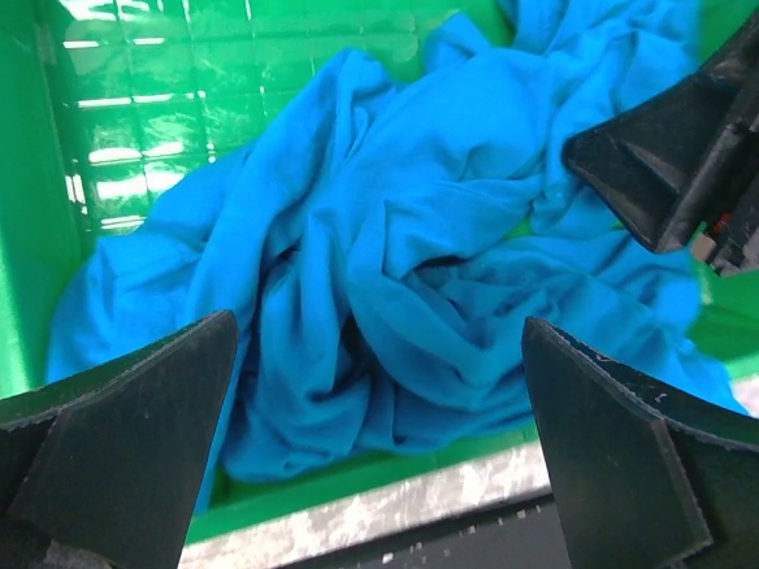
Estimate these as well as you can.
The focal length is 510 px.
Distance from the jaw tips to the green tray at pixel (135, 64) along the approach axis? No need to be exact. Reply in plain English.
In the pointing direction, the distance still to close between the jaws and the green tray is 13 cm.
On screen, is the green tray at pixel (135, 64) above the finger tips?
Yes.
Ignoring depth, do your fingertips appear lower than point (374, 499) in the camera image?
No.
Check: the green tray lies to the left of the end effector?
Yes.
